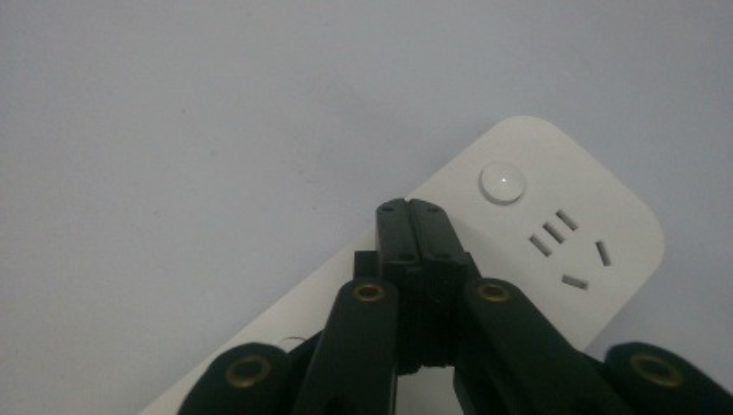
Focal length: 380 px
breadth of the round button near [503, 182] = 1.5 cm
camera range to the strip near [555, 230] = 11.6 cm
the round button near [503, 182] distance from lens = 12.0 cm
